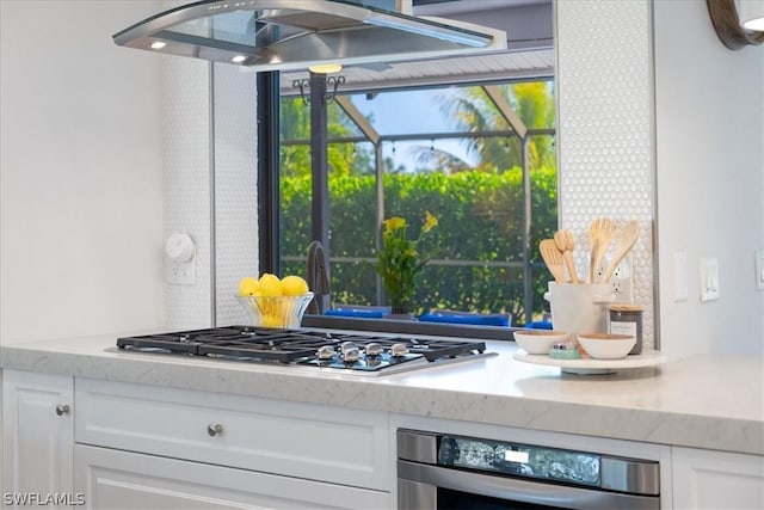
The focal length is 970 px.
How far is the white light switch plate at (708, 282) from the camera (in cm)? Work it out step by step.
Edges: (708, 257), (710, 301)
Real size ≈ 11.0 cm
Apparent size = √((710 − 708)² + (301 − 257)²) = 44 px
Depth = focal length × real size / apparent size = 970 × 11.0 / 44 = 242.5 cm
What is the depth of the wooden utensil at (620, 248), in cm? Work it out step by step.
Edges: (635, 221), (608, 282)
Real size ≈ 14.8 cm
Apparent size = √((635 − 608)² + (282 − 221)²) = 67 px
Depth = focal length × real size / apparent size = 970 × 14.8 / 67 = 214.3 cm
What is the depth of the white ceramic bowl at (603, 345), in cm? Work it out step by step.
Edges: (578, 342), (636, 342)
Real size ≈ 11.7 cm
Apparent size = 636 − 578 = 58 px
Depth = focal length × real size / apparent size = 970 × 11.7 / 58 = 195.7 cm
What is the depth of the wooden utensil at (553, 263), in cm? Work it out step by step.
Edges: (543, 239), (564, 282)
Real size ≈ 10.7 cm
Apparent size = √((564 − 543)² + (282 − 239)²) = 48 px
Depth = focal length × real size / apparent size = 970 × 10.7 / 48 = 216.2 cm
